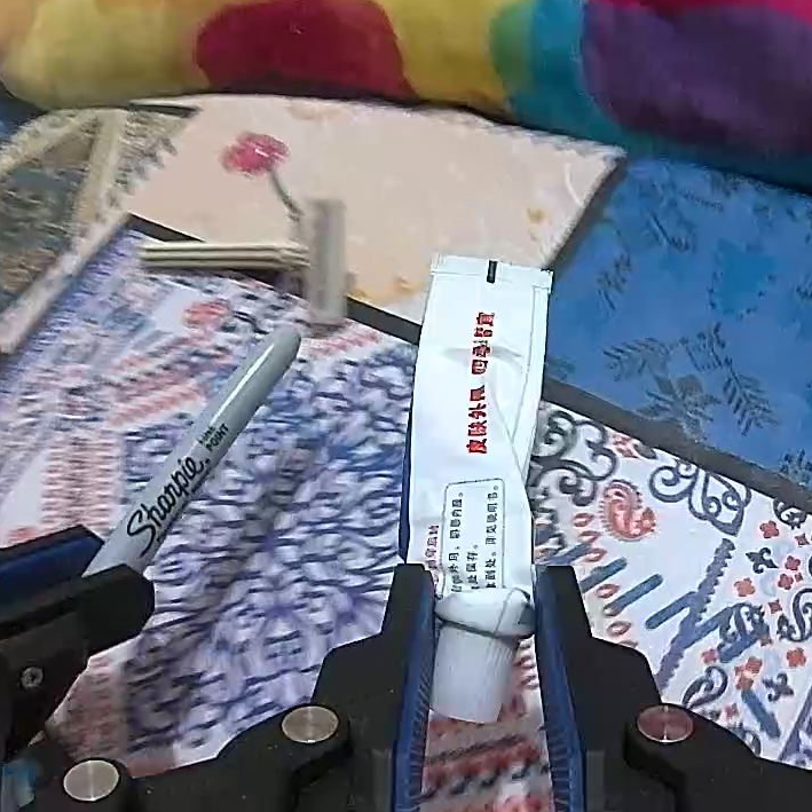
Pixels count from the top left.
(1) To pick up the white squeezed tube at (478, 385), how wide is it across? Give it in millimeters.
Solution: 22 millimeters
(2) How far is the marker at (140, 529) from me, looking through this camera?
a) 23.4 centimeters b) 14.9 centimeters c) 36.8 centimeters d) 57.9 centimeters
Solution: b
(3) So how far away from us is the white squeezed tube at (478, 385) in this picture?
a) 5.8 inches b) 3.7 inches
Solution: a
